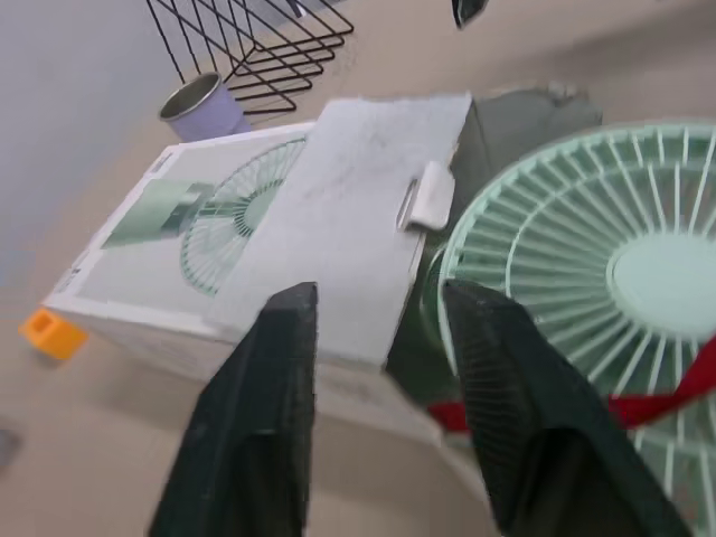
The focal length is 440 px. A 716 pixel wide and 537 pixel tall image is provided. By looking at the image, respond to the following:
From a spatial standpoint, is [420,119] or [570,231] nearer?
[570,231]

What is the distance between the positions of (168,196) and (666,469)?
29.2 cm

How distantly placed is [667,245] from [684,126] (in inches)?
1.71

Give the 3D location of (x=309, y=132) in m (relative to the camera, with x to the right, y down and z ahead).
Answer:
(-0.030, -0.080, 0.264)

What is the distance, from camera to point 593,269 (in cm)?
13.5

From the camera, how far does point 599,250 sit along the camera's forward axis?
0.454 feet

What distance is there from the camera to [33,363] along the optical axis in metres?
0.414

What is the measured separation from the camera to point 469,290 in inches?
3.47

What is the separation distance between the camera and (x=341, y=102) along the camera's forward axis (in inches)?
10.47

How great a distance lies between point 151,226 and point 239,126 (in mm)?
220

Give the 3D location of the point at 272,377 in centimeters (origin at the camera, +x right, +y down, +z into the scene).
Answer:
(-1.3, 1.7, 6.5)

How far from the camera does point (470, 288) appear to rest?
0.091m

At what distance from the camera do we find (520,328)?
72 mm

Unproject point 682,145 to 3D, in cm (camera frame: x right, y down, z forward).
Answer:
(10.5, -3.9, 14.1)

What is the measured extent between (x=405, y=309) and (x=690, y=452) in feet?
0.286

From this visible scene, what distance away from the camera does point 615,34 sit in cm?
31.9

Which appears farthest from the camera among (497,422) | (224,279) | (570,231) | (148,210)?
(148,210)

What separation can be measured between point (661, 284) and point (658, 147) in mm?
51

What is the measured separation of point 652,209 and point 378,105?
15.4 cm

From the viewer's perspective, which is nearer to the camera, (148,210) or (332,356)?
(332,356)

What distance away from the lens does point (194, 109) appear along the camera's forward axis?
414mm

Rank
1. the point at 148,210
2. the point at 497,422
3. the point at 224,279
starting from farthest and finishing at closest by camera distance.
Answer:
the point at 148,210, the point at 224,279, the point at 497,422

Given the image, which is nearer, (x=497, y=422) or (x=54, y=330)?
(x=497, y=422)
